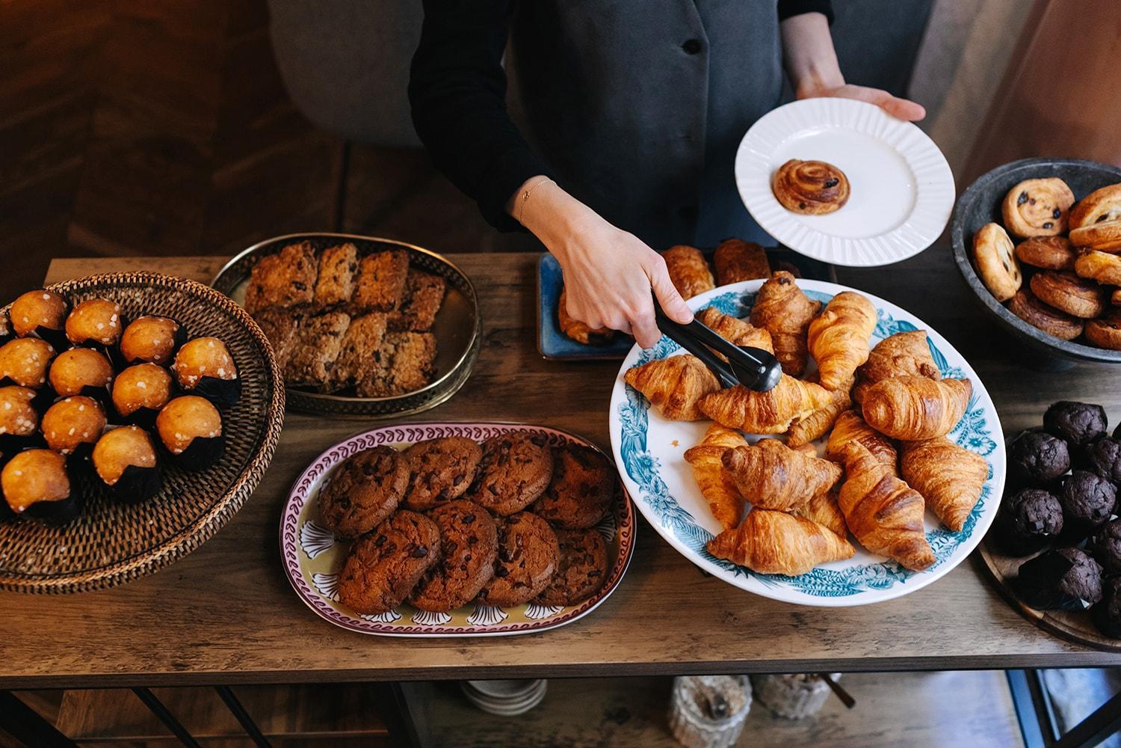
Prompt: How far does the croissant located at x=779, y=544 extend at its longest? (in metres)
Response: 0.118 m.

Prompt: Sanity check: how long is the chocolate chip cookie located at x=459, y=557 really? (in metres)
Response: 0.100 m.

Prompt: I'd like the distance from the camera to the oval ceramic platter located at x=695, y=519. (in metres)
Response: 1.006 m.

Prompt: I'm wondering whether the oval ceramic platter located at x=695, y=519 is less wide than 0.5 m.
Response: Yes.

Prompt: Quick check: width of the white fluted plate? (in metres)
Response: 0.225 m.

